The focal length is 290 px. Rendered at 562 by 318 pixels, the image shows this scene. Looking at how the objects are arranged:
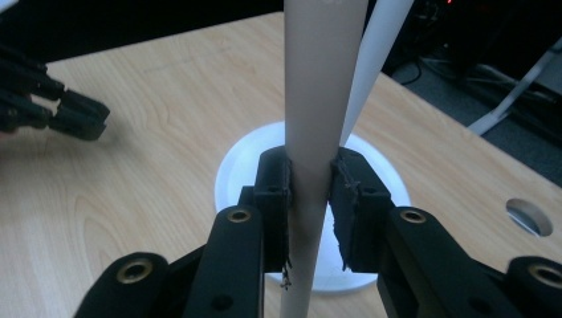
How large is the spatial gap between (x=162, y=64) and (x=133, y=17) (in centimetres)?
104.8

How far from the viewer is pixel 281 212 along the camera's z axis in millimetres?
78

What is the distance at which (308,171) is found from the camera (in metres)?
0.093

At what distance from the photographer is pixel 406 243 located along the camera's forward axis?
2.47 inches

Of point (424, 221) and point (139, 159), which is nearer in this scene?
point (424, 221)

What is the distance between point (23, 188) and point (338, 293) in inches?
12.34

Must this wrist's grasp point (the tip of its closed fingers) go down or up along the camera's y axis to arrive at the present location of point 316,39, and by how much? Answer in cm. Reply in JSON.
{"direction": "up", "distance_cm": 3.7}

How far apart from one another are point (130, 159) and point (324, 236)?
22.3cm

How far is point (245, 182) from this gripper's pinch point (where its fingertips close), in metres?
0.193

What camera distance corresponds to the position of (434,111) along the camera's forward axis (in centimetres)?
43.9

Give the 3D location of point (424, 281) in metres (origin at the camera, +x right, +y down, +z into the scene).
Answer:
(0.027, 0.023, 0.054)

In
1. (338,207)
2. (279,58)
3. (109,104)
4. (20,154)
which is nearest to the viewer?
(338,207)

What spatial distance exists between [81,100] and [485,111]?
178.0 centimetres

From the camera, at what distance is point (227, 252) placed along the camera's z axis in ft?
0.200

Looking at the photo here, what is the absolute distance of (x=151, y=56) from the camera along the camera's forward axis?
1.465 ft

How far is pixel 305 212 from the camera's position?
10.5 cm

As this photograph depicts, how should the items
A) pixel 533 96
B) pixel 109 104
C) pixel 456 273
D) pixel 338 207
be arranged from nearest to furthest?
pixel 456 273, pixel 338 207, pixel 109 104, pixel 533 96

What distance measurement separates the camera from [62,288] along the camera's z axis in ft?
0.739

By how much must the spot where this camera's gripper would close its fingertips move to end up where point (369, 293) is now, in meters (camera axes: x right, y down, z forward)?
(0.069, 0.109, 0.138)

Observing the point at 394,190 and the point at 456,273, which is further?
the point at 394,190

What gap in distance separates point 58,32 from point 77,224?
48.90 inches

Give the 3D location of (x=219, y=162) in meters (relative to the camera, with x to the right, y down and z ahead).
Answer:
(-0.069, 0.003, 0.327)

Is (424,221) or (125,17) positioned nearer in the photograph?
(424,221)

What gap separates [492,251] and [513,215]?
0.247 ft

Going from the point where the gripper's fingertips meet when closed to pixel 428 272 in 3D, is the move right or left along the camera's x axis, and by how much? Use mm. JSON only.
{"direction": "right", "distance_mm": 19}

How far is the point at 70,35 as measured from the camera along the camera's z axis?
115.6cm

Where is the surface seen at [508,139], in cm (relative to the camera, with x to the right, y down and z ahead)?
(109.0, -9.5, 136.0)
